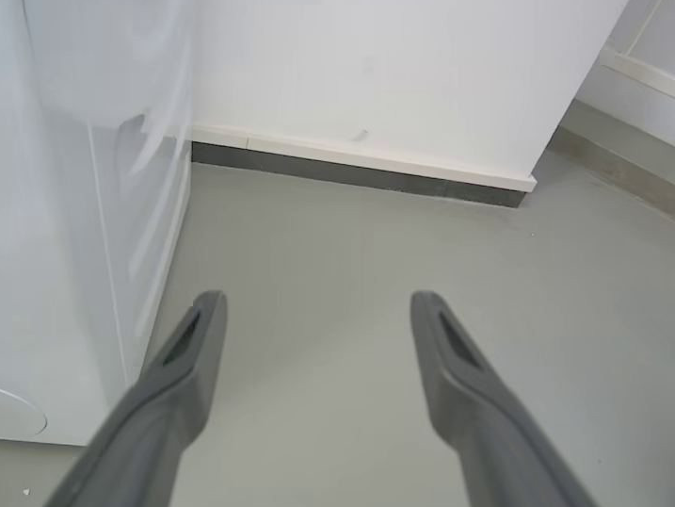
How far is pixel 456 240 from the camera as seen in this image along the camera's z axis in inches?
35.25

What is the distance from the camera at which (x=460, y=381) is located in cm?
8.5

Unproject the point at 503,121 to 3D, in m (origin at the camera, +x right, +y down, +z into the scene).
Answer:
(0.312, -0.249, 0.908)

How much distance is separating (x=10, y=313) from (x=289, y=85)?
643 mm

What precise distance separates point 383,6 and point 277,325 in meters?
0.531

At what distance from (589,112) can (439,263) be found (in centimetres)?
98.4

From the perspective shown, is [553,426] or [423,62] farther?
[423,62]

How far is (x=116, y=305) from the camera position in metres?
0.375

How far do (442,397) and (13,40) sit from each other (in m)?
0.221

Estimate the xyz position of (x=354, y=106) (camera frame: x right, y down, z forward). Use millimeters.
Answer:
(30, -265, 863)

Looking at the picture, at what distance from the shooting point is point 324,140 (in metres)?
0.900

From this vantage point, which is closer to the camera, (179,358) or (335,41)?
(179,358)

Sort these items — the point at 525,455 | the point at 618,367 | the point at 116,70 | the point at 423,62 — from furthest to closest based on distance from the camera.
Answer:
the point at 423,62
the point at 618,367
the point at 116,70
the point at 525,455

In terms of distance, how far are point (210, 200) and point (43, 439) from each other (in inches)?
19.54

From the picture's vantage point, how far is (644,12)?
51.57 inches

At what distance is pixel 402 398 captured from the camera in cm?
60.0

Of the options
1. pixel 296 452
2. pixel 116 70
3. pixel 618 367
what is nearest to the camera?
pixel 116 70

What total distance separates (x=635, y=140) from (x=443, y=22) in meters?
0.925

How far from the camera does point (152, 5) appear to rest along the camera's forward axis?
0.409 m

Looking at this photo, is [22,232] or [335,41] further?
[335,41]

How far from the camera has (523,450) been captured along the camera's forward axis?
0.232ft

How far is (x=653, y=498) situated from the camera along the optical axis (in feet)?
1.899

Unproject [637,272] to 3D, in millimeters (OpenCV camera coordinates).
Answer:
(606, 40, 962)
